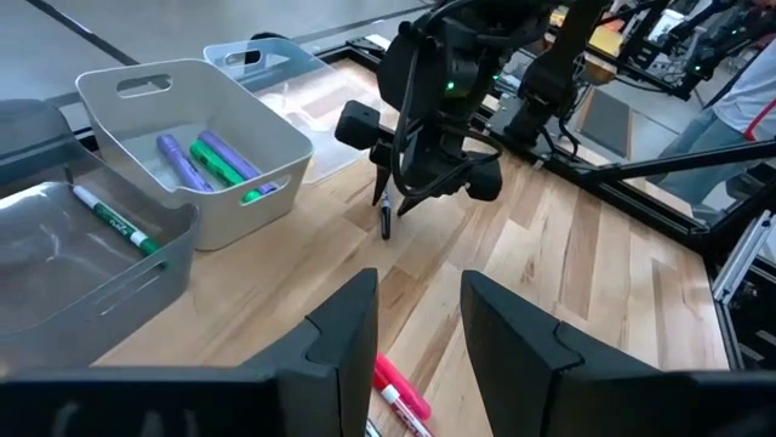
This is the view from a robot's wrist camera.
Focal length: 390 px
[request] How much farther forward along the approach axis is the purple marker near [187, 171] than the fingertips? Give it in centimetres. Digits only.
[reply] 29.4
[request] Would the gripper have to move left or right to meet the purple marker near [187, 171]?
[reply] left
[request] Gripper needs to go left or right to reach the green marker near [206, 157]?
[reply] left
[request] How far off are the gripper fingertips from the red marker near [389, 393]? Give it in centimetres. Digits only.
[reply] 23.7
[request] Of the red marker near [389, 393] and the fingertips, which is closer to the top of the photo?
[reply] the fingertips
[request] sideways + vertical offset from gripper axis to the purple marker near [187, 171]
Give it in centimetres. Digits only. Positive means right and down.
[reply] [-21.8, 3.2]
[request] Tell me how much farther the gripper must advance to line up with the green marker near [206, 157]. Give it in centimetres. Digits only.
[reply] 32.4
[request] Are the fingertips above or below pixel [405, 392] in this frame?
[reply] above
